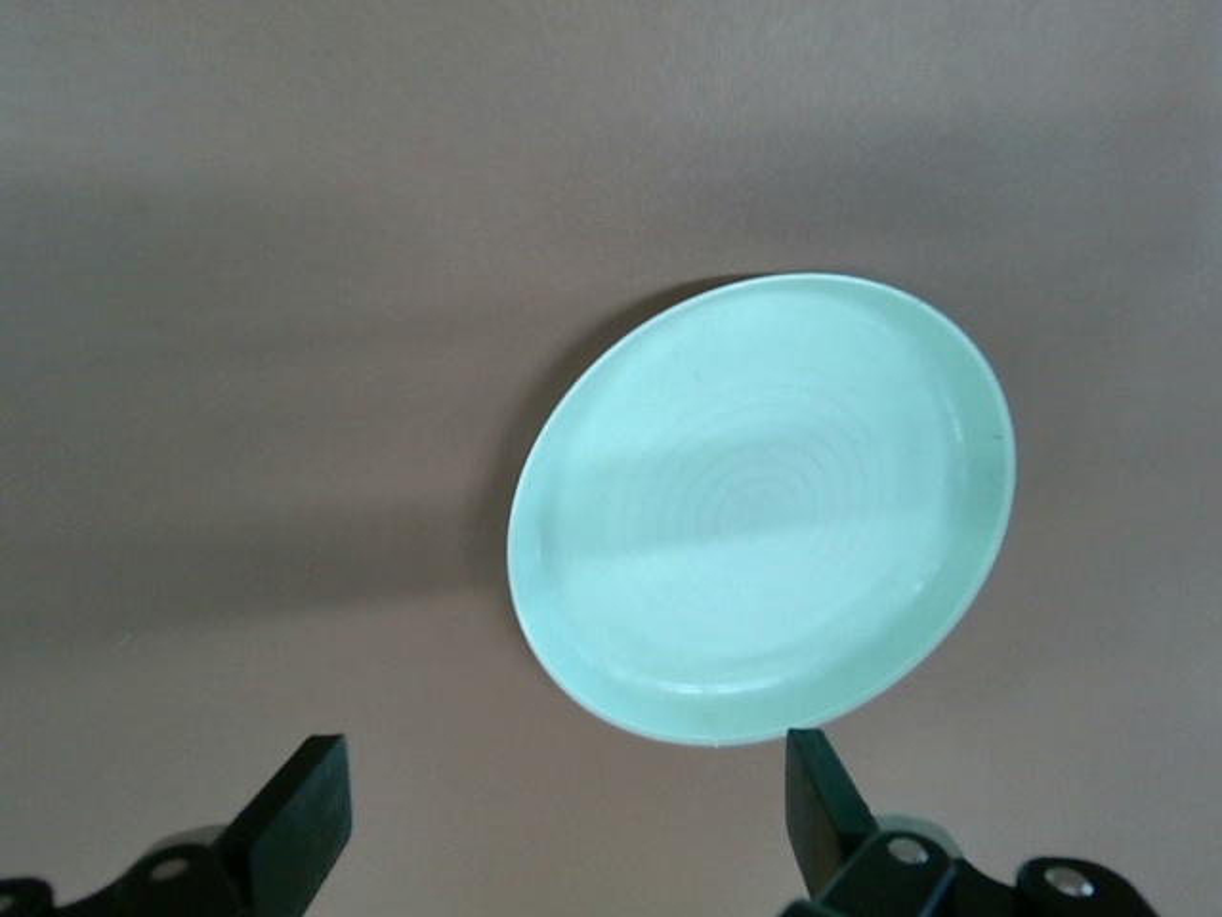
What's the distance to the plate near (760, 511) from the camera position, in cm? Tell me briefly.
About 27.5 cm.
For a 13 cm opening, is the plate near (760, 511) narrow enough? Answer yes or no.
no
